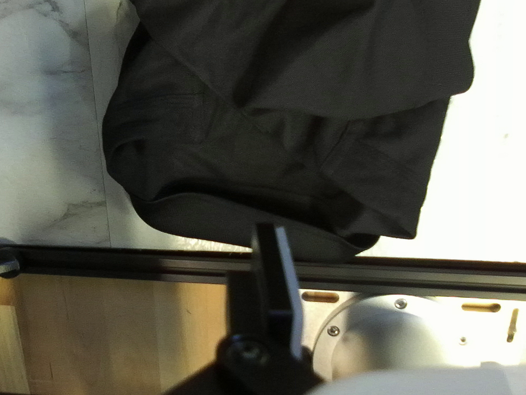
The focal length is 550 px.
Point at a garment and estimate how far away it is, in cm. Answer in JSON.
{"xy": [297, 62], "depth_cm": 33.3}
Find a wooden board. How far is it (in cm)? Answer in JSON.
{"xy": [83, 338], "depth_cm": 50.6}
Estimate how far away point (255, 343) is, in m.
0.104
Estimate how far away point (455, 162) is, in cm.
38.3
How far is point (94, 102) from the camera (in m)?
0.413
